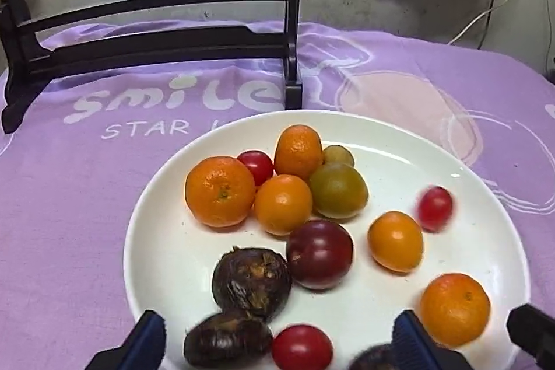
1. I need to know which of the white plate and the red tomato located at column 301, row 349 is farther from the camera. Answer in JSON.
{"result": "white plate"}
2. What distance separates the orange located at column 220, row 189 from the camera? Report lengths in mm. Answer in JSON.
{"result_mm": 213}
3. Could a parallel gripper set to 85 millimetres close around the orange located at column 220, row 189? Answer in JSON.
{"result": true}
